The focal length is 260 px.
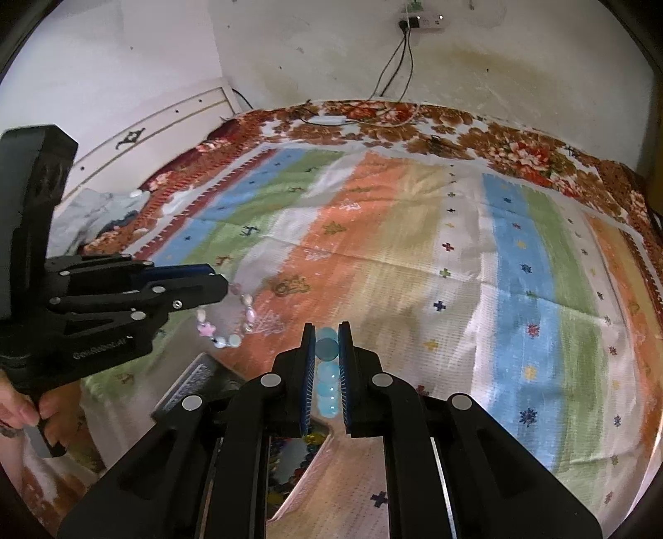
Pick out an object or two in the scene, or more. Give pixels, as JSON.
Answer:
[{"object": "light blue bead bracelet", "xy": [327, 372]}]

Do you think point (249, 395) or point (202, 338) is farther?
point (202, 338)

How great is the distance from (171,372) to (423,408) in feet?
0.985

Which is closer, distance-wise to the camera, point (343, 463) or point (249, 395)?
point (249, 395)

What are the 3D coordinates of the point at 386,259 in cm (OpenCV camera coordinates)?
(8.1, -1.8, 35.9)

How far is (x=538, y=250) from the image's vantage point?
33.7cm

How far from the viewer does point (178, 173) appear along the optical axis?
0.699 m

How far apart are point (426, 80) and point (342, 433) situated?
1.063 meters

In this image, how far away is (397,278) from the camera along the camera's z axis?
13.10 inches

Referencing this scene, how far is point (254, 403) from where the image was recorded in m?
0.063

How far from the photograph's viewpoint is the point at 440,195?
468 mm

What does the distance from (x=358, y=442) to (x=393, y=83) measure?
42.54 inches

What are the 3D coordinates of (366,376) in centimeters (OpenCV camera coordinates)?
(1.2, 3.5, 8.1)

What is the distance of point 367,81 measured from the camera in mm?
804

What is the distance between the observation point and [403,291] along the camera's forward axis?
317 mm

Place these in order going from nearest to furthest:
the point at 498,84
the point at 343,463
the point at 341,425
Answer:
the point at 343,463, the point at 341,425, the point at 498,84

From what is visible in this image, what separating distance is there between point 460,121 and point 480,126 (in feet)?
0.244

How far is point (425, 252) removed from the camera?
1.178 ft
